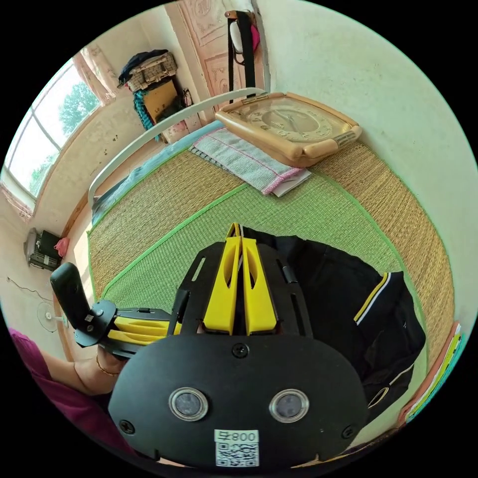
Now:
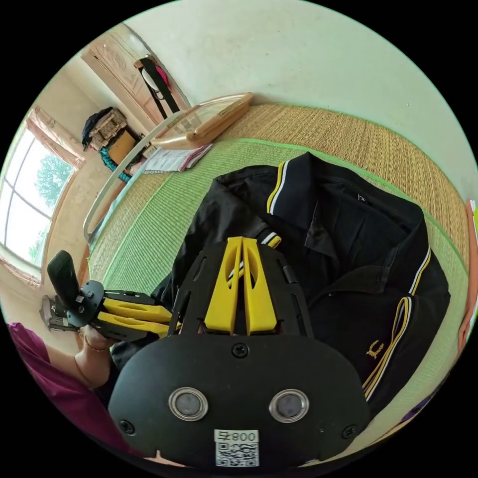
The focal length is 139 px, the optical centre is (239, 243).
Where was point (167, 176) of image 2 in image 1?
[235, 184]
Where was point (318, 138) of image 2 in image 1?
[406, 242]
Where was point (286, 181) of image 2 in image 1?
[378, 298]
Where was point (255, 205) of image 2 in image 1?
[348, 309]
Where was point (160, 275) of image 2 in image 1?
hidden
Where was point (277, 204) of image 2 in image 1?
[364, 318]
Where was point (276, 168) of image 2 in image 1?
[377, 277]
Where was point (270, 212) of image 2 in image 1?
[356, 323]
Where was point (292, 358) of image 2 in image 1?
on the gripper
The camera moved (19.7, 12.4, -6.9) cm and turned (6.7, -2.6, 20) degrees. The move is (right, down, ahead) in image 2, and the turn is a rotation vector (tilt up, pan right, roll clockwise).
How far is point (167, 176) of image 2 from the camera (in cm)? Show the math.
Same point in image 1: (235, 184)
Lens distortion: too large to triangulate
Depth by eye: about 38.3 cm
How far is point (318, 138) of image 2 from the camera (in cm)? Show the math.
Same point in image 1: (406, 242)
Lens distortion: too large to triangulate
Depth by eye: about 23.7 cm
